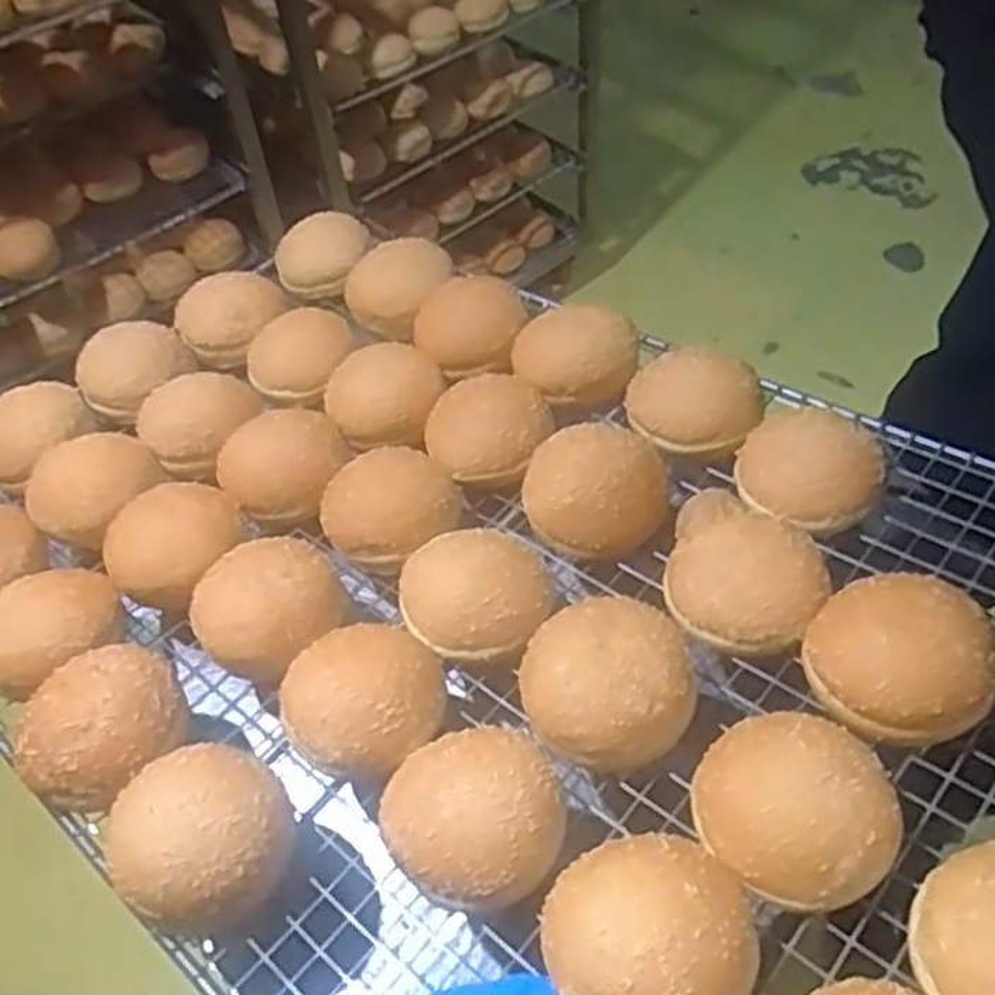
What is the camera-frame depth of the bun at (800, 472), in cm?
59.7
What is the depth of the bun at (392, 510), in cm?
63.3
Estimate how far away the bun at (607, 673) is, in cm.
51.6
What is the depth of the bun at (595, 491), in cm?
61.5
